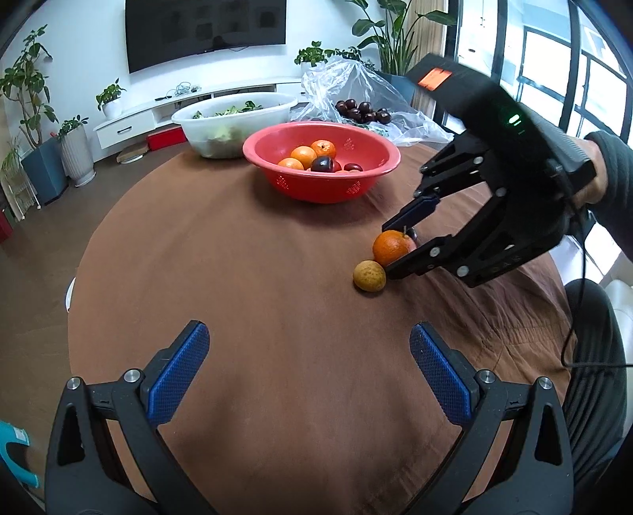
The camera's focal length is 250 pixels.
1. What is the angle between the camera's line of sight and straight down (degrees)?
43
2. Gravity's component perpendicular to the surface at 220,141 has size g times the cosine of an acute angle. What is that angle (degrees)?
75
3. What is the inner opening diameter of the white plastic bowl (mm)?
220
